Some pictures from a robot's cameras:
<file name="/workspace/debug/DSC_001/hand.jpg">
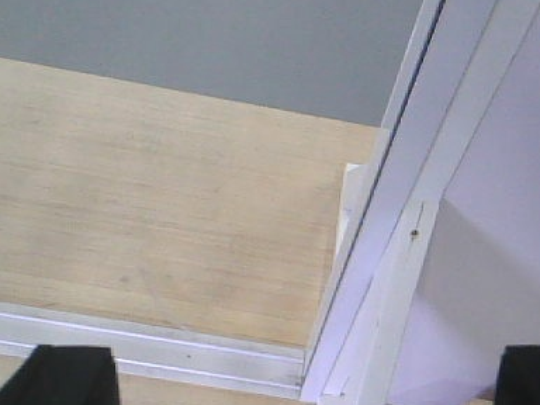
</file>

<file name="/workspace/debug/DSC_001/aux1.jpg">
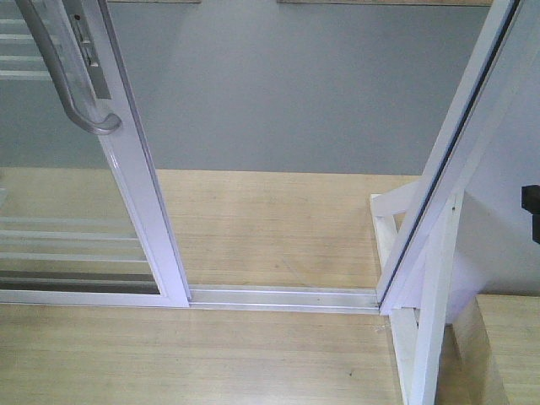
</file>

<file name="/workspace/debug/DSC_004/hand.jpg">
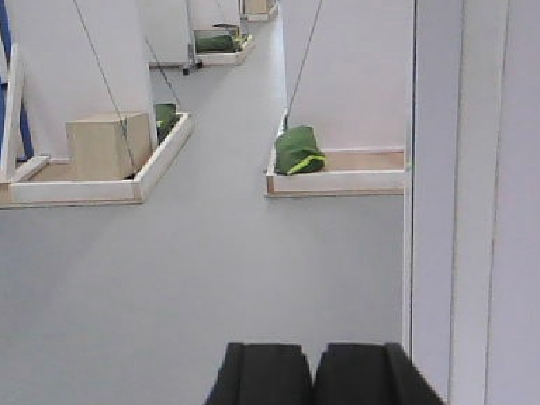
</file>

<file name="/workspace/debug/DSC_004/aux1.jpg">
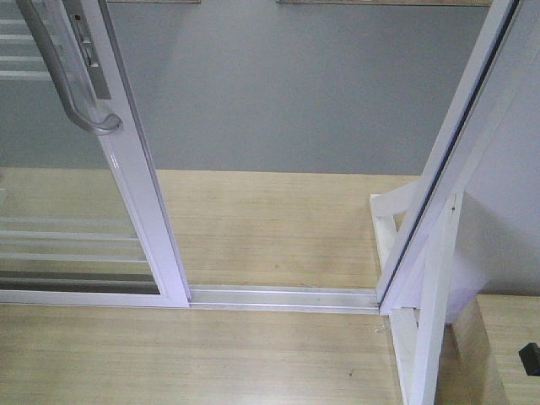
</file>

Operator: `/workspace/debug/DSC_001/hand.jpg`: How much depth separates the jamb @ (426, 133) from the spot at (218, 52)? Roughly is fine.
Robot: About 0.9 meters.
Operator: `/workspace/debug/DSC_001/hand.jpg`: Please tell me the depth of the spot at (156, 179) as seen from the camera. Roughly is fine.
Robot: About 1.3 meters.
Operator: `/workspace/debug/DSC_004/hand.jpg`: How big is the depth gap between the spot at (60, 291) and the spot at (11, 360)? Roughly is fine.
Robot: About 0.3 meters.
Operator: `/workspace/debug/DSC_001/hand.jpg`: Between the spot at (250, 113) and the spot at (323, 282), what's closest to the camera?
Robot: The spot at (323, 282).
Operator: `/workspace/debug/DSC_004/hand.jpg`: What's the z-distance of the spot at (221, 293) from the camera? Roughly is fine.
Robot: About 2.0 meters.
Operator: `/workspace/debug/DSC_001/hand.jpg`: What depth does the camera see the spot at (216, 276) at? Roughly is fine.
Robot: About 1.2 meters.
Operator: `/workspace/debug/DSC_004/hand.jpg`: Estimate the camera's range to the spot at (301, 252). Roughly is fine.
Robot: About 2.3 meters.
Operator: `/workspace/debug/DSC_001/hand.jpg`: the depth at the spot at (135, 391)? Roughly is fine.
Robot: About 1.1 meters.
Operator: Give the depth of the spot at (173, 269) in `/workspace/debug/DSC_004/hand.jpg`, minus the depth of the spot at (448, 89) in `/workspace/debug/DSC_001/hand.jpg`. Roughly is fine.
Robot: 1.7 meters.
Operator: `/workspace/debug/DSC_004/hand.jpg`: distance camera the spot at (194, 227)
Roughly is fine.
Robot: About 2.5 meters.
